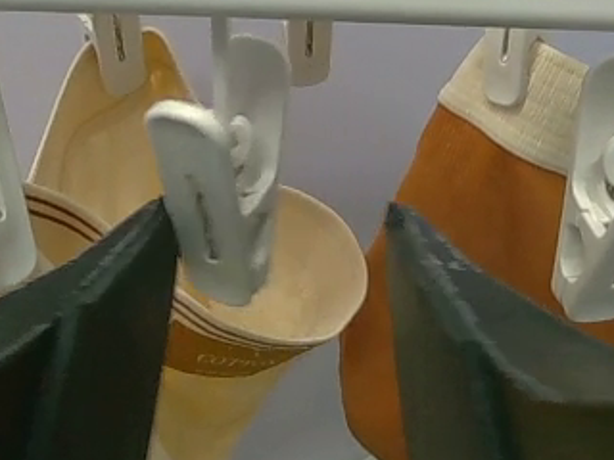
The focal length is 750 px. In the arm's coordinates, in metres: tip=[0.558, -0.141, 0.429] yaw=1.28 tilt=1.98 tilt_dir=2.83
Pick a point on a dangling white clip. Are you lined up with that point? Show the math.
Dangling white clip: at (217, 154)
Spot straight below the gripper: (280, 218)
Offset right in the image ≈ -0.007 m
Offset up in the image ≈ -0.021 m (measured parallel to the ground, though from here the point appears above the landing spot)
Image right, in the arm's axes = (cos(yaw), sin(yaw)) = (cos(1.28), sin(1.28)) = (0.287, 0.958)
Image up, in the arm's axes = (-sin(yaw), cos(yaw)) = (-0.958, 0.287)
Move = offset right × image right + offset up × image up = -0.007 × (0.287, 0.958) + (-0.021) × (-0.958, 0.287) = (0.018, -0.013) m
Target = tip + move = (0.558, -0.141) + (0.018, -0.013) = (0.576, -0.154) m
Distance to move = √(0.018² + (-0.013)²) = 0.022 m
Lined up (within 0.02 m)? 0.022 ≥ 0.02, so no
